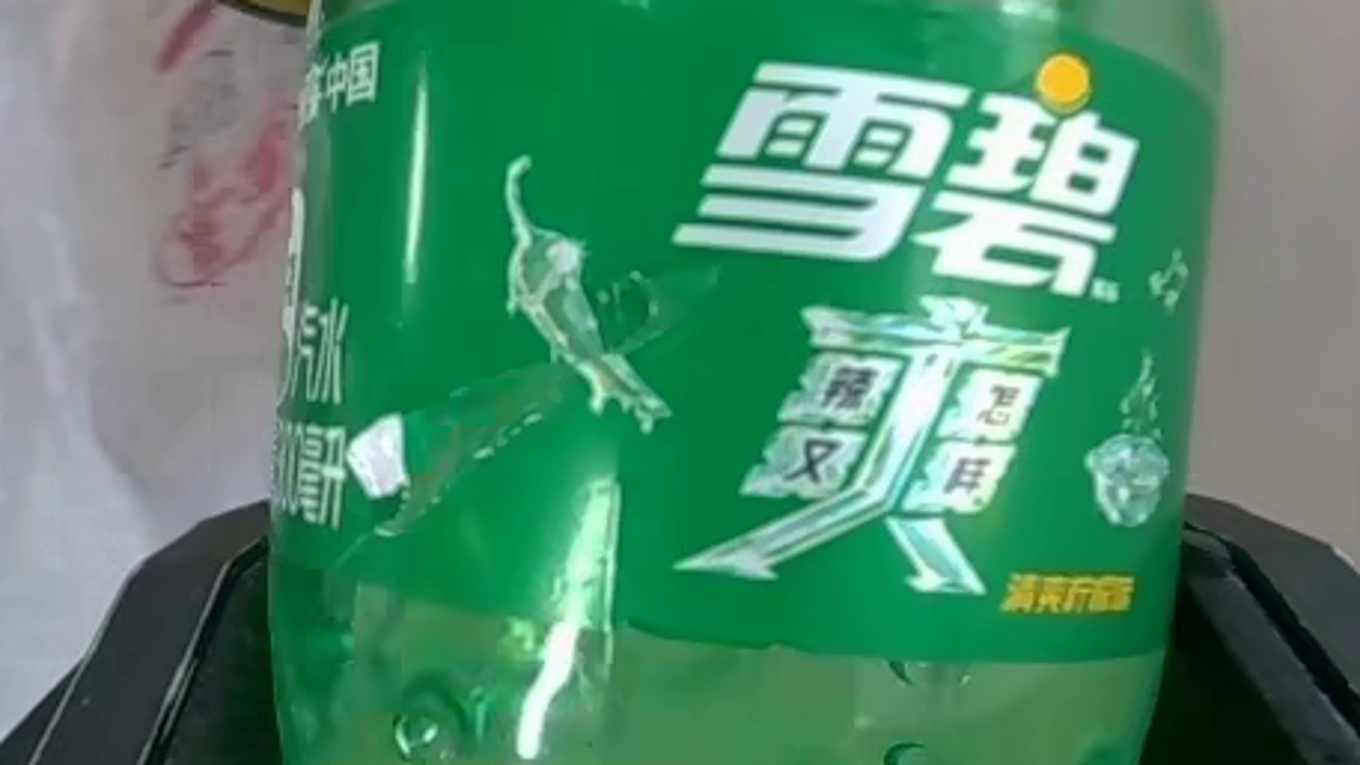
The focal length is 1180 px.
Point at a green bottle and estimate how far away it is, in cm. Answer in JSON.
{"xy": [748, 254], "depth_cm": 6.1}
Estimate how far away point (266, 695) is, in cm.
7.5
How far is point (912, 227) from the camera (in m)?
0.06
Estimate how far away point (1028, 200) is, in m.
0.06
